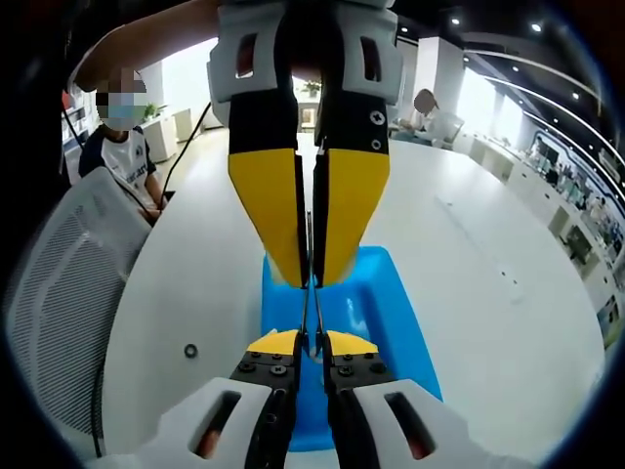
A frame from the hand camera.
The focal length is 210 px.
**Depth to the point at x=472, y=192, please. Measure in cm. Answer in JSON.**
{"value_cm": 46.0}

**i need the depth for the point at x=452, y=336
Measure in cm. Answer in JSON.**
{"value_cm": 17.7}

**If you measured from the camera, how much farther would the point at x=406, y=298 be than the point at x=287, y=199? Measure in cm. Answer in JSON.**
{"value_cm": 9.5}

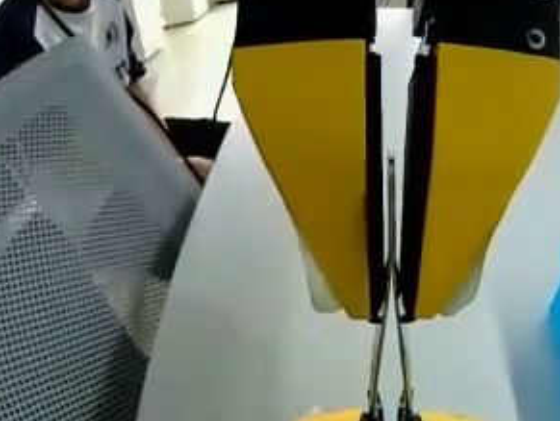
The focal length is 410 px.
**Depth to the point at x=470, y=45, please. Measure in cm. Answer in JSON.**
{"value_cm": 5.2}

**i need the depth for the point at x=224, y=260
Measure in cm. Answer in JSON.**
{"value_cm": 26.0}

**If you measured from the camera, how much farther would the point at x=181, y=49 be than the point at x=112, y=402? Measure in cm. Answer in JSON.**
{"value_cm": 290.8}

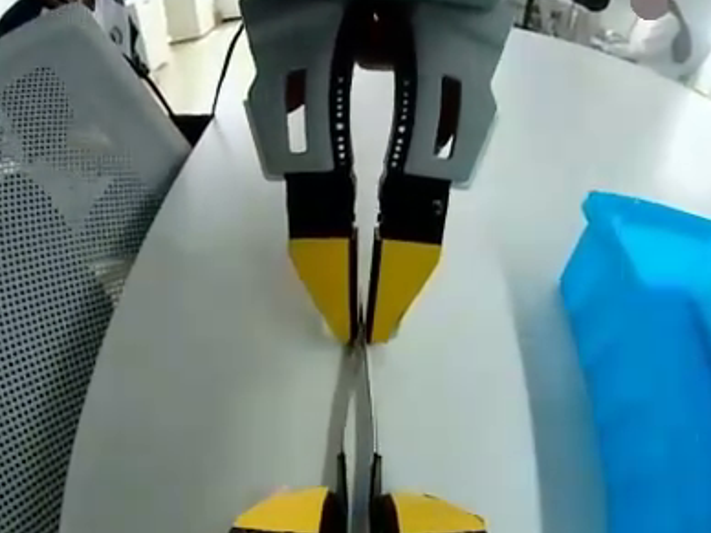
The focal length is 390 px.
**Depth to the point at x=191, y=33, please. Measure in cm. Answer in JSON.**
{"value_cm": 313.3}

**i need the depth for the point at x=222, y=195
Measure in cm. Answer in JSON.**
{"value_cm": 22.4}

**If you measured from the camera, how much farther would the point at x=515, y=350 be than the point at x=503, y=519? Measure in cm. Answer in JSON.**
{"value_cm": 4.6}

